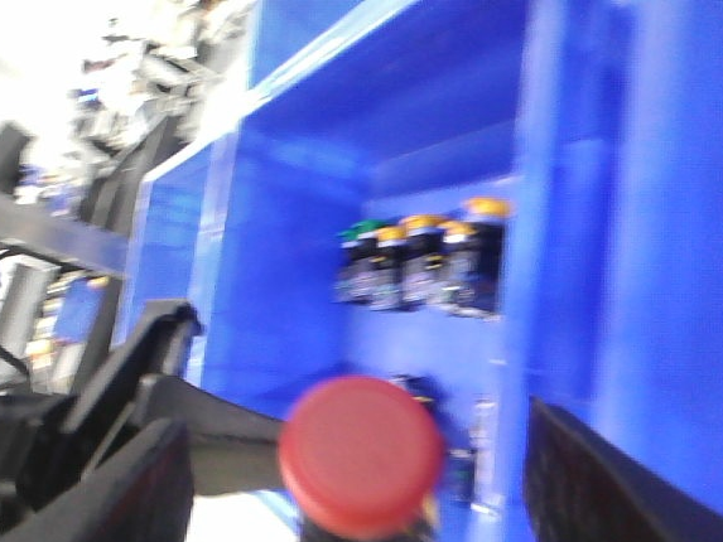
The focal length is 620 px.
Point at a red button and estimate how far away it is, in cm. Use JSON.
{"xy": [361, 446], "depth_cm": 14.3}
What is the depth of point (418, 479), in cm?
13.8
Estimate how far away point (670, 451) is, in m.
0.19
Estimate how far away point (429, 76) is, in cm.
43.9
